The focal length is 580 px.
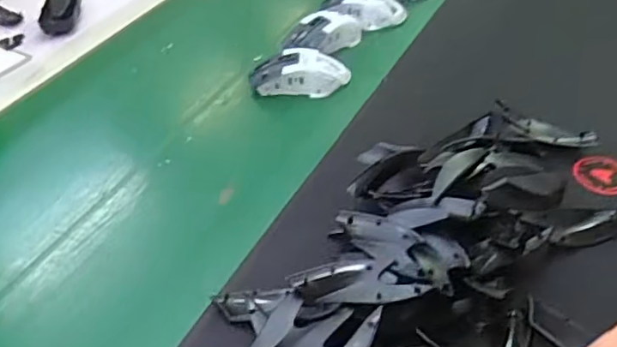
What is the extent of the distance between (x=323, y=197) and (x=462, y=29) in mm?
403

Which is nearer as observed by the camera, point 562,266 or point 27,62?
point 562,266

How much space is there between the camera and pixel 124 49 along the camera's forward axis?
0.80 m

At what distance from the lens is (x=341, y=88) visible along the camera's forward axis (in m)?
0.69

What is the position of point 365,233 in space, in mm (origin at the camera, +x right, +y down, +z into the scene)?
(45, 48, 468)

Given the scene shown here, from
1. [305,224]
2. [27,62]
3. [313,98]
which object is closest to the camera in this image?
[305,224]

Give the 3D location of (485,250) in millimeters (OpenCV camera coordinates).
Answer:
(140, 61, 472)

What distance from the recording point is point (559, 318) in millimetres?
436

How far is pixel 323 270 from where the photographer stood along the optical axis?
1.434 ft

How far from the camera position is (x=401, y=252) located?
0.44 meters

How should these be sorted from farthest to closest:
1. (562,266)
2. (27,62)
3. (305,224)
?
1. (27,62)
2. (305,224)
3. (562,266)

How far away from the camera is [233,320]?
17.10 inches

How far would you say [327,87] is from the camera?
68.0cm

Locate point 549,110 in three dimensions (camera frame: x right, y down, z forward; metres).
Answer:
(0.328, -0.087, 0.807)

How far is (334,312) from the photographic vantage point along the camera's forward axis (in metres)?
0.41

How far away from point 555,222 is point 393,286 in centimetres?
17.3

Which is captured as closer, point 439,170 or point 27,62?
point 439,170

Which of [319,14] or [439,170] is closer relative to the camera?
[439,170]

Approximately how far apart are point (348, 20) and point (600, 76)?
0.36m

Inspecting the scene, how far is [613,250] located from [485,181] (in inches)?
4.41

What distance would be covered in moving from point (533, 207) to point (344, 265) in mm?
181

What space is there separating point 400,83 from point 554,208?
0.27 m

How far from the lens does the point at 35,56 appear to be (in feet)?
2.50
